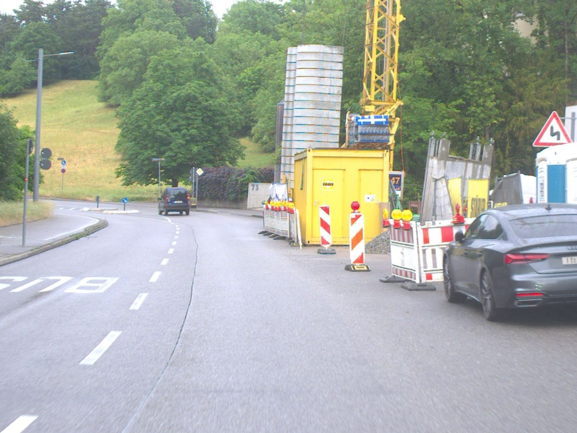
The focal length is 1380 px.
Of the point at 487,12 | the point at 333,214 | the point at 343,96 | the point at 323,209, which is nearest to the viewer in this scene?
the point at 333,214

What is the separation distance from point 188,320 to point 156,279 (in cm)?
731

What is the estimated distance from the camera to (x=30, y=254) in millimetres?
31754

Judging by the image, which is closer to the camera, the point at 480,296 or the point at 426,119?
the point at 480,296

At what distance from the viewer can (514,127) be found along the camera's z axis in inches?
2187

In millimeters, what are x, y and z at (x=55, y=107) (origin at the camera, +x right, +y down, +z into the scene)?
(-12732, -5925, 75646)

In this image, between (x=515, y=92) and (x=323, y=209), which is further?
(x=515, y=92)

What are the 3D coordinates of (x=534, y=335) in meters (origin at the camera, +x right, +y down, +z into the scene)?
(2.82, 1.35, 15.84)

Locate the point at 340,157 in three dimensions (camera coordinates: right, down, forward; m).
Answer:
(1.54, -1.74, 40.99)

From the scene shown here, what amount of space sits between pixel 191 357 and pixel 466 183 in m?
25.3

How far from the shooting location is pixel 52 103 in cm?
7539

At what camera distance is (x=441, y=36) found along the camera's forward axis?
6585 centimetres

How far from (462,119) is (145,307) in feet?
119

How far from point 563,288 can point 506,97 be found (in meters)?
40.1

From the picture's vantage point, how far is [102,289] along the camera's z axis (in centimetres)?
2170

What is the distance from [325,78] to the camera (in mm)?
48443

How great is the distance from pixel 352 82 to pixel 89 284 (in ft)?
89.2

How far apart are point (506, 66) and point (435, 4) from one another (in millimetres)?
3668

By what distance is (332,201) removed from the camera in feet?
134

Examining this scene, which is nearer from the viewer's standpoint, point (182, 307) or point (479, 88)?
point (182, 307)

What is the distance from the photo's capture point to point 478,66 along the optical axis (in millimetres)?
55202

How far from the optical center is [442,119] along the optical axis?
179ft

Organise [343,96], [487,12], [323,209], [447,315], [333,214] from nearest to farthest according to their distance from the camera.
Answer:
[447,315]
[333,214]
[323,209]
[343,96]
[487,12]
